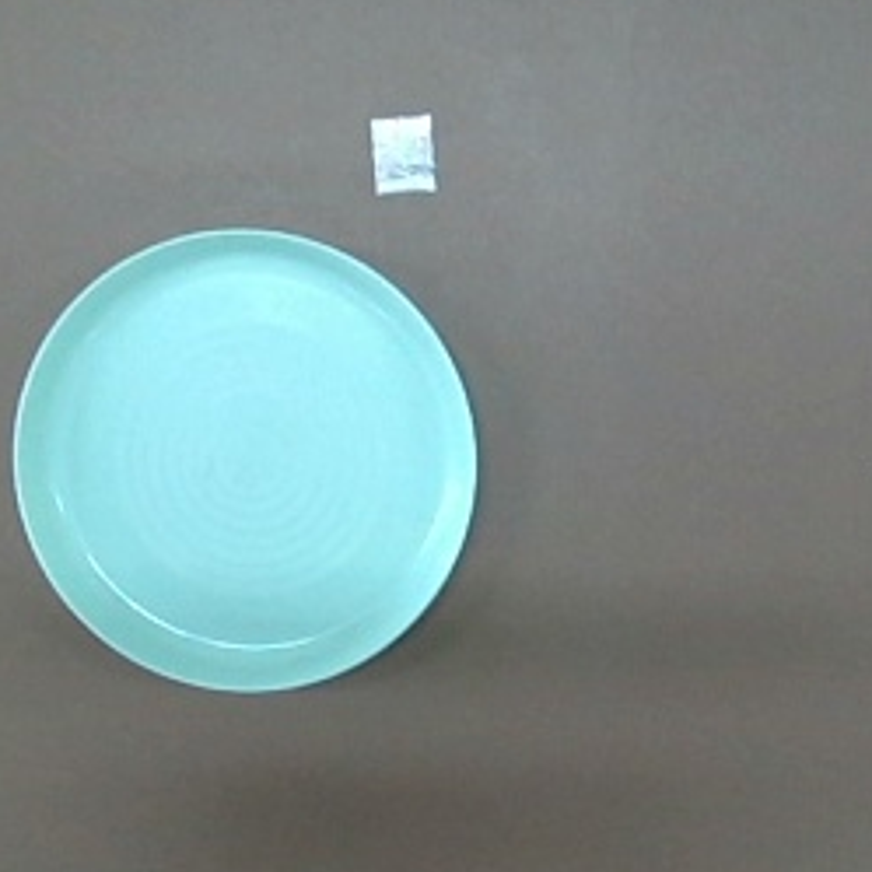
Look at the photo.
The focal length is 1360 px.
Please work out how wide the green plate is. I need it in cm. approximately 18.3 cm
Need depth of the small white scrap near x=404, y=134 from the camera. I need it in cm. approximately 53.4 cm
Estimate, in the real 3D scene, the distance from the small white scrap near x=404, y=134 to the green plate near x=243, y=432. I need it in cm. approximately 13.4 cm
